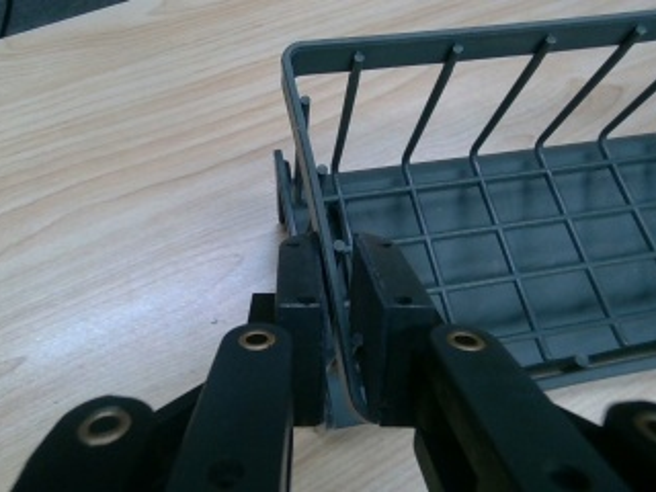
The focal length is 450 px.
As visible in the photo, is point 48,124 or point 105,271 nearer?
point 105,271

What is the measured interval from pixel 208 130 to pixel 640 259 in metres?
0.205

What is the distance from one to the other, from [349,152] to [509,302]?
0.335 feet

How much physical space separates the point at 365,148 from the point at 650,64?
0.181m

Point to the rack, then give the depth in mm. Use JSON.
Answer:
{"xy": [521, 228], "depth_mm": 200}

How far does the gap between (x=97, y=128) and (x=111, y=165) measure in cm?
2.4

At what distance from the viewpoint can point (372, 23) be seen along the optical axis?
26.3 centimetres

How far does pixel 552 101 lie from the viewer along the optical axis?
0.833 feet

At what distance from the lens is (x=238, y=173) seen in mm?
215

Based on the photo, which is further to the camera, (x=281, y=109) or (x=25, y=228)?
(x=281, y=109)

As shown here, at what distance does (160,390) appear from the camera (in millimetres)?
173

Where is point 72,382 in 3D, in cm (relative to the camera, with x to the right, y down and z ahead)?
(-10.2, 5.5, 17.0)

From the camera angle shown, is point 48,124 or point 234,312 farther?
point 48,124

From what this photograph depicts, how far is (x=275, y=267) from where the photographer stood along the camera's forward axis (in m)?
0.199

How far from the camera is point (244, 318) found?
0.189m

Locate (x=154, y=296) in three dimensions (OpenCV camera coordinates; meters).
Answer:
(-0.075, 0.022, 0.187)

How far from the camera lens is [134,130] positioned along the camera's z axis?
21.8 centimetres

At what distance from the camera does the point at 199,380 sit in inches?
6.95
